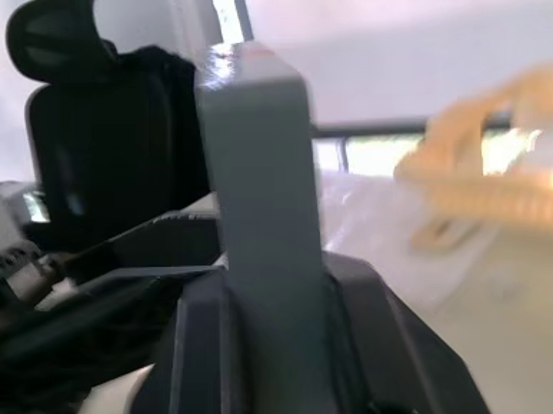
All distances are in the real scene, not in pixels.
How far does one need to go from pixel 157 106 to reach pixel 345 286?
0.91 meters

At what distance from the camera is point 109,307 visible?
0.16 m

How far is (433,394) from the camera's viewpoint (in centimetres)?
6.5

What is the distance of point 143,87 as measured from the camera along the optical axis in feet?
3.13

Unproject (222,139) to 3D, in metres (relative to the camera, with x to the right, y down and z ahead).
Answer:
(-0.008, -0.010, 0.081)

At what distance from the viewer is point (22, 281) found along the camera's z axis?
17.5 cm

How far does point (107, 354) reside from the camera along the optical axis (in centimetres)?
16.2

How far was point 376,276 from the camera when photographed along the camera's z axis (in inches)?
3.40

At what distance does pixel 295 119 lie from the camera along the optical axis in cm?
8.1

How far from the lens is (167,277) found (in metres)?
0.16

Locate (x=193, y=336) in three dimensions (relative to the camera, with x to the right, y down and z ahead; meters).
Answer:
(-0.012, 0.018, 0.077)

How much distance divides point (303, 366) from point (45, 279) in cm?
12.9

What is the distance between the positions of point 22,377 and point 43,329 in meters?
0.02

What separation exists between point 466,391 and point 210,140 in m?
0.05

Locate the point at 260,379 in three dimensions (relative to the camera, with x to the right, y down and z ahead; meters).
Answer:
(-0.002, 0.028, 0.088)

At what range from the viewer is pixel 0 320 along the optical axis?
16.4 cm

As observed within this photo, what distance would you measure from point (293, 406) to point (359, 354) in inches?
1.02
